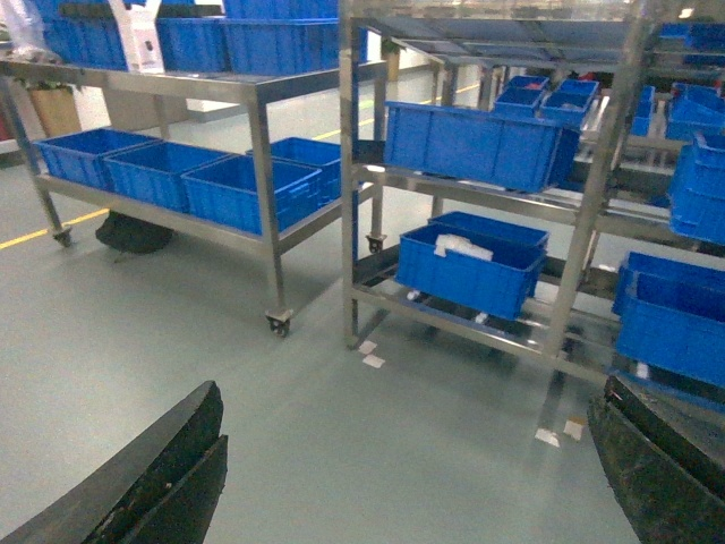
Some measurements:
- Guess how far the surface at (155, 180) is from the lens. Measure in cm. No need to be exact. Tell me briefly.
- The estimated depth of the surface at (155, 180) from the camera is 170 centimetres.
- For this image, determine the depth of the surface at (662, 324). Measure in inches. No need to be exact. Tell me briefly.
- From the viewpoint of this photo, the surface at (662, 324) is 46 inches away.
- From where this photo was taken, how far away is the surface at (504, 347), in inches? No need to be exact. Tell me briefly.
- Looking through the camera, the surface at (504, 347) is about 51 inches away.
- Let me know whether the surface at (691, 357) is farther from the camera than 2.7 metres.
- no
